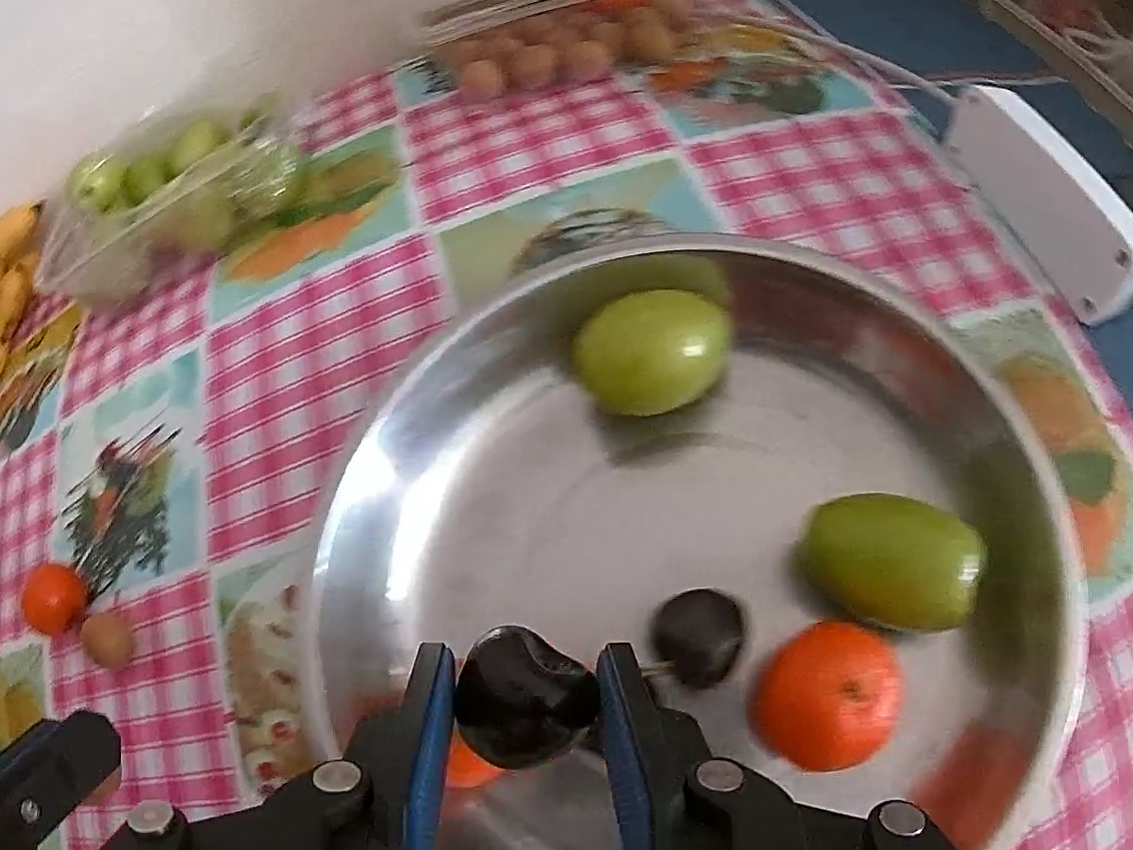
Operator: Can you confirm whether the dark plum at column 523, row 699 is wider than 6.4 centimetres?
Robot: no
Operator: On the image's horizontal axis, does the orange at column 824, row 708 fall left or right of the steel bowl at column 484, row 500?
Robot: right
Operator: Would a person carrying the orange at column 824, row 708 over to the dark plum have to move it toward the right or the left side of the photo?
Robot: left
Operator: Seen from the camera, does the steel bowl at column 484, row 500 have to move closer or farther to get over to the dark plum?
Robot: closer
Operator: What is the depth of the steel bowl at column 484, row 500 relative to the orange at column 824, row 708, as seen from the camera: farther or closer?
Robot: farther
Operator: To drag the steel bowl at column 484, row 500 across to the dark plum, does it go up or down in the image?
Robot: down
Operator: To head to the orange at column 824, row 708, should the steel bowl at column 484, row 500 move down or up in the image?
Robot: down
